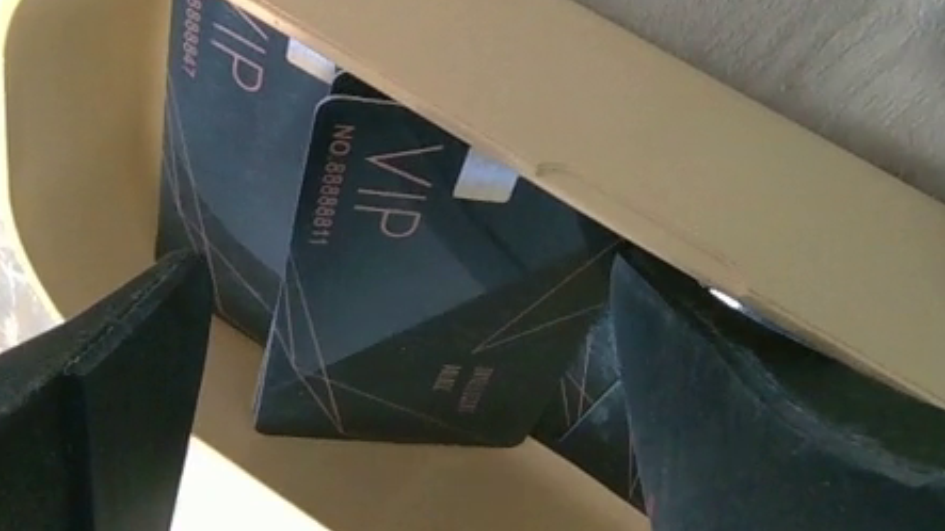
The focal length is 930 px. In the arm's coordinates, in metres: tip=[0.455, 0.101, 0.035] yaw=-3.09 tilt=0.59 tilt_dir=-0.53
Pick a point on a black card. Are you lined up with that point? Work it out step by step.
Black card: pixel (444, 286)
Going straight down, the gripper lands at: (419, 259)
Gap right in the picture: about 0.004 m
Gap up in the picture: about -0.006 m
Picture right, in the arm's axes = (cos(yaw), sin(yaw)) = (cos(-3.09), sin(-3.09)) = (-0.999, -0.052)
Picture up, in the arm's axes = (-sin(yaw), cos(yaw)) = (0.052, -0.999)
Move = gap right * picture right + gap up * picture up = 0.004 * (-0.999, -0.052) + (-0.006) * (0.052, -0.999) = (-0.004, 0.006) m
Target = tip + move = (0.455, 0.101) + (-0.004, 0.006) = (0.451, 0.107) m
Length of the move = sqrt((-0.004)^2 + 0.006^2) = 0.007 m
Lined up (within 0.02 m)? 0.007 < 0.02, so yes
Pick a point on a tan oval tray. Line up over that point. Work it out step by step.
Tan oval tray: pixel (713, 182)
Going straight down, the gripper lands at: (419, 259)
Gap right in the picture: about 0.044 m
Gap up in the picture: about 0.036 m
Picture right, in the arm's axes = (cos(yaw), sin(yaw)) = (cos(-3.09), sin(-3.09)) = (-0.999, -0.052)
Picture up, in the arm's axes = (-sin(yaw), cos(yaw)) = (0.052, -0.999)
Move = gap right * picture right + gap up * picture up = 0.044 * (-0.999, -0.052) + 0.036 * (0.052, -0.999) = (-0.042, -0.038) m
Target = tip + move = (0.455, 0.101) + (-0.042, -0.038) = (0.413, 0.063) m
Length of the move = sqrt((-0.042)^2 + (-0.038)^2) = 0.057 m
Lined up before the move (within 0.02 m)? 0.057 >= 0.02, so no
